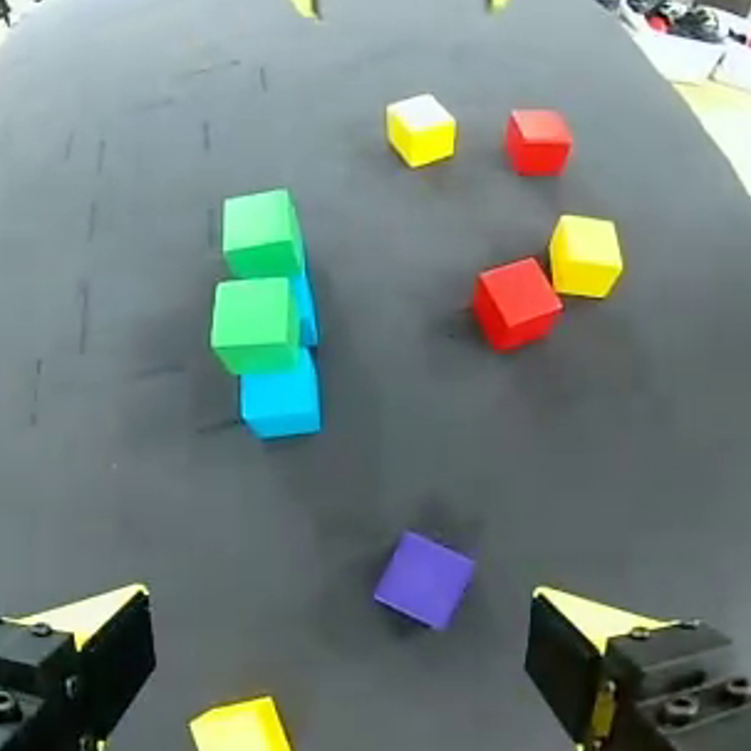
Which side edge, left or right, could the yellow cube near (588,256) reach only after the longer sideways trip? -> Left.
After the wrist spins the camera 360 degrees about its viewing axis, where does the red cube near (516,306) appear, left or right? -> Right.
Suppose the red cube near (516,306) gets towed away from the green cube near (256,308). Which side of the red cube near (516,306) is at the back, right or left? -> Left.
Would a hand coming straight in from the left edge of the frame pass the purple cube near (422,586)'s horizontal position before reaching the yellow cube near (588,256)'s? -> Yes.
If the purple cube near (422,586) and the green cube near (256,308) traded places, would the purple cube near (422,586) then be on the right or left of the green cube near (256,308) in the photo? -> Left.
